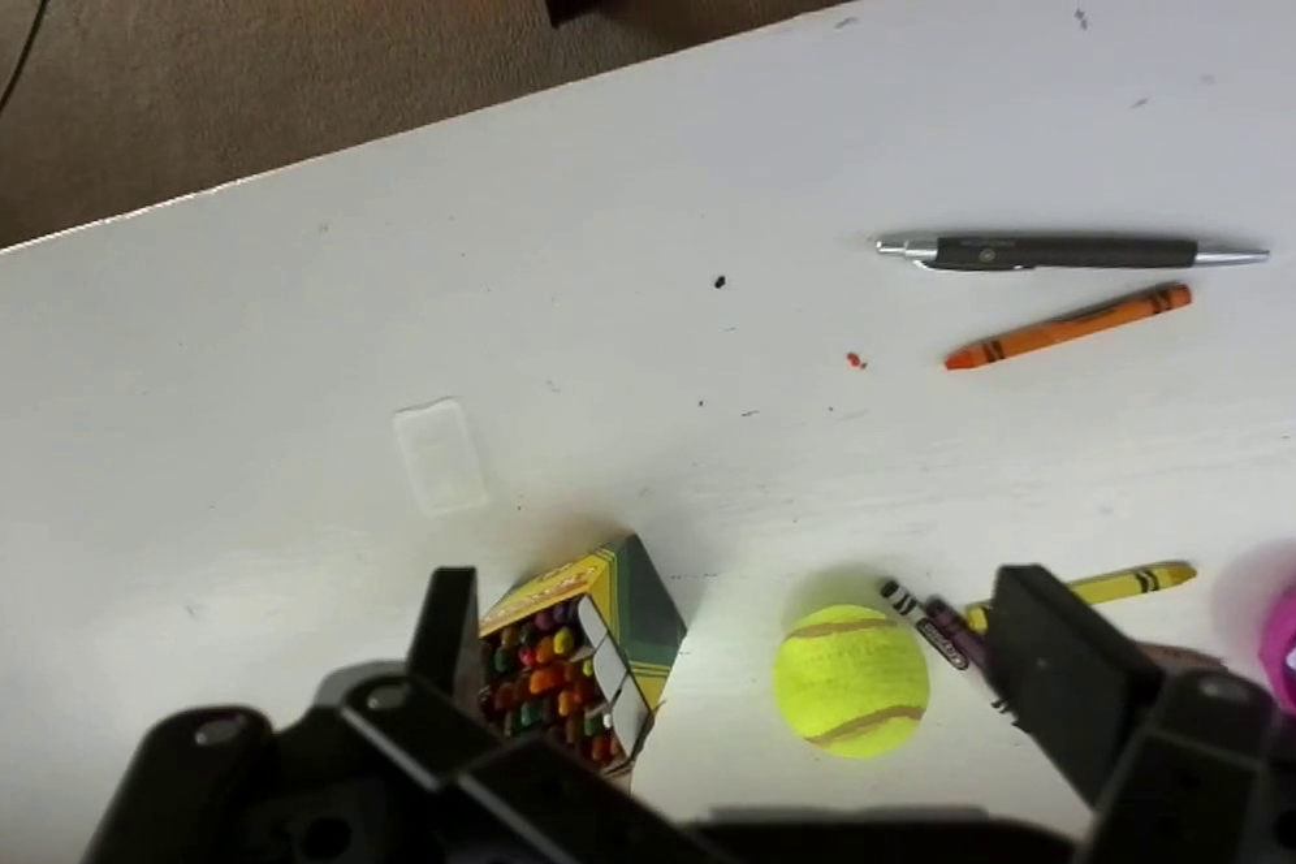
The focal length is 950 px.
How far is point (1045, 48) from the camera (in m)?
0.368
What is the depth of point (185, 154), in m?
1.563
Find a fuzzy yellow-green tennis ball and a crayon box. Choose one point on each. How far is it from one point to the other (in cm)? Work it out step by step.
Fuzzy yellow-green tennis ball: pixel (849, 672), depth ≈ 39.7 cm
Crayon box: pixel (583, 629), depth ≈ 37.1 cm
Difference across the image ≈ 11.3 cm
Depth difference = 39.7 - 37.1 = 2.6 cm
Total distance = √(difference across the image² + depth difference²) = √(11.3² + 2.6²) = 11.6 cm
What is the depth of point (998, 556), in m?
0.419
